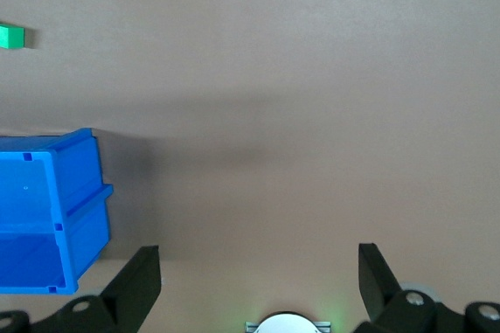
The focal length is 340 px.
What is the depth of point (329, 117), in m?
0.621
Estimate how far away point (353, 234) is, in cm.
67.5
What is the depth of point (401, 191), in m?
0.647
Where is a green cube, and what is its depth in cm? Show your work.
Location: (12, 34)
Edges: (12, 25), (12, 48)
Apparent size = 48 - 25 = 23 px
Real size ≈ 3.9 cm
Depth = focal length · real size / apparent size = 340 · 3.9 / 23 = 57.7 cm
